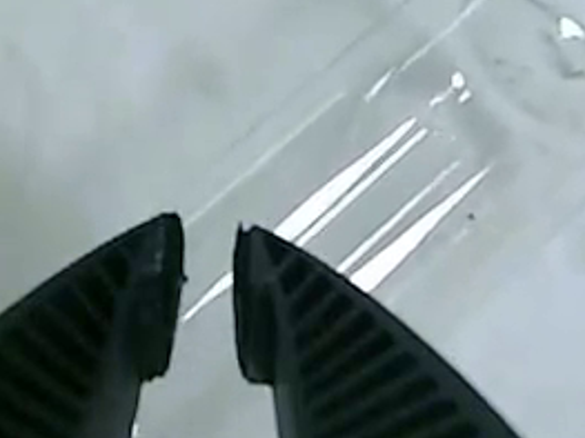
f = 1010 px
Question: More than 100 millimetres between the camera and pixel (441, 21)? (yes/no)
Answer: Yes

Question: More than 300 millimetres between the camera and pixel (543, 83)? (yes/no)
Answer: No

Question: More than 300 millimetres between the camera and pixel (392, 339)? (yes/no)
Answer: No

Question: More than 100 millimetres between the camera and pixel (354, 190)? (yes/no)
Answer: Yes

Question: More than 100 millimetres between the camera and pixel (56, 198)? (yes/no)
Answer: Yes

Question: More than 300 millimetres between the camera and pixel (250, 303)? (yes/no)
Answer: No

